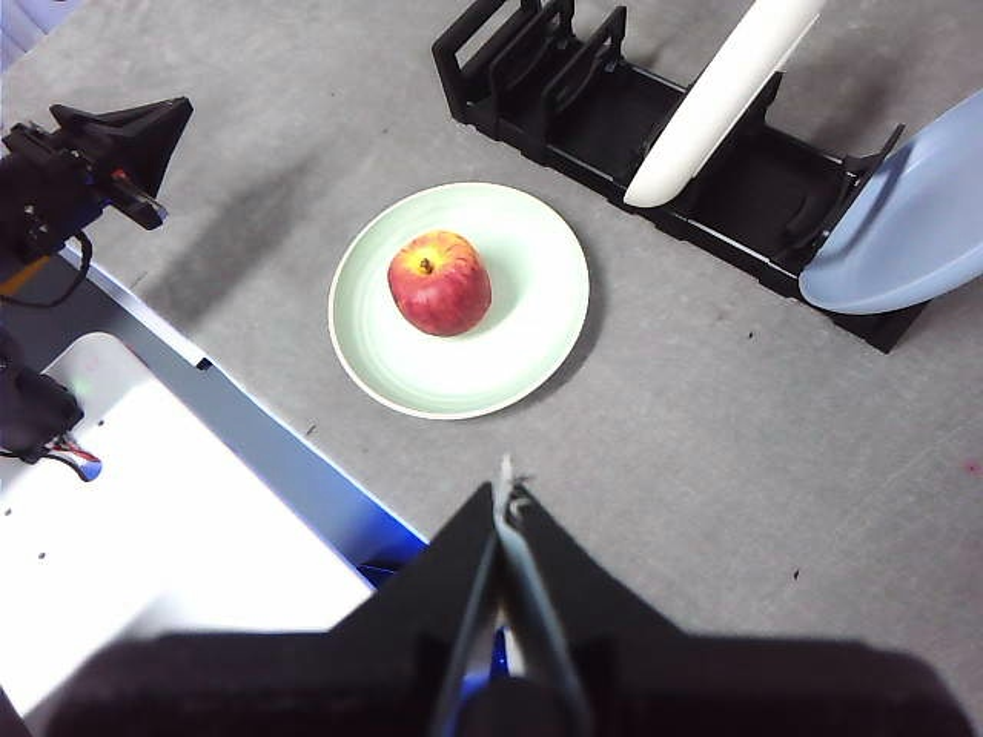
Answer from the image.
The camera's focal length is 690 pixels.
Suppose a life-size photo of the green plate at (469, 375) is scaled to the real-world size of the apple at (438, 277). Does it get enlarged?
A. no
B. yes
Answer: A. no
Would you advise leaving a smaller empty area for the green plate at (469, 375) than for the apple at (438, 277) on a desk?
A. no
B. yes
Answer: A. no
